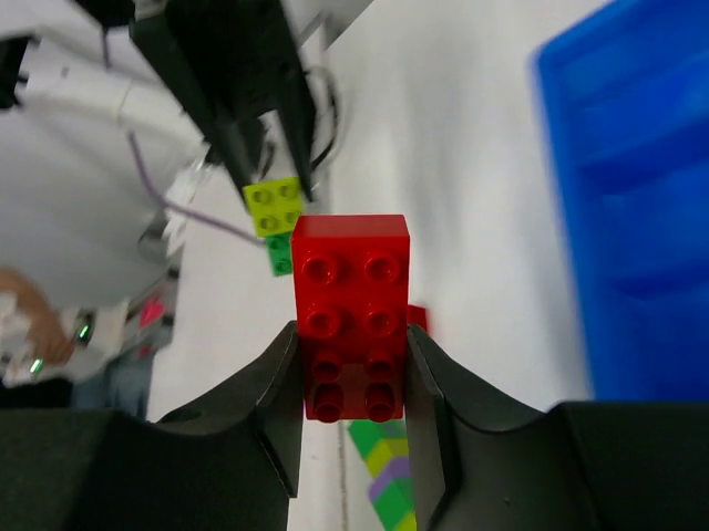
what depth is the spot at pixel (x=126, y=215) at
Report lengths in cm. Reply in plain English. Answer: Roughly 139.4cm from the viewpoint.
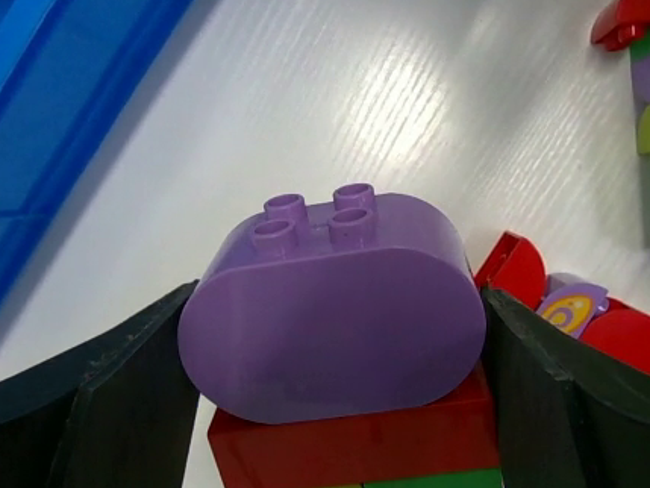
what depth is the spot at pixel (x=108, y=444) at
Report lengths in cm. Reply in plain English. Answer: Roughly 9.6cm from the viewpoint.
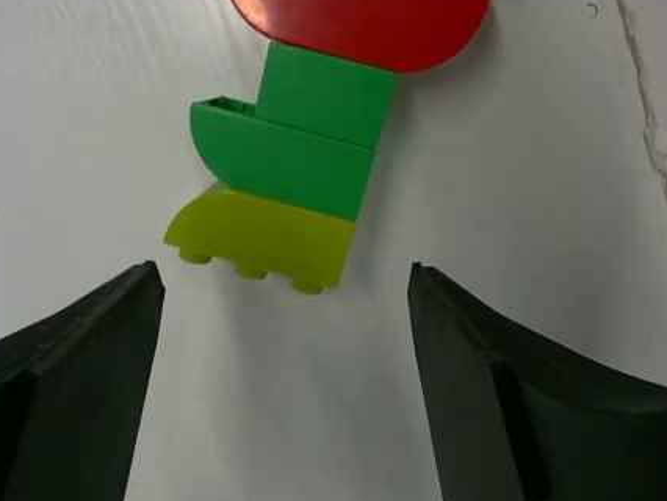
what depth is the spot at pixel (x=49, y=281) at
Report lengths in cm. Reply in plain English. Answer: Roughly 19.8cm from the viewpoint.
